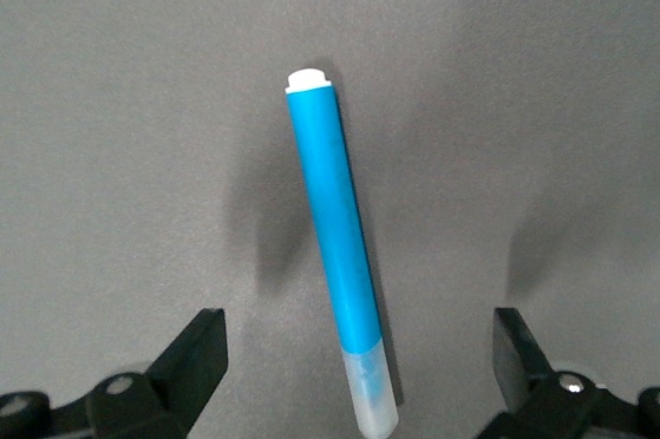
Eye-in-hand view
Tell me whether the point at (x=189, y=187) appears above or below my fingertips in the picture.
Above
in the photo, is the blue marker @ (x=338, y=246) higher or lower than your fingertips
Higher
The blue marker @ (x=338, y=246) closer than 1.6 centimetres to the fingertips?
No
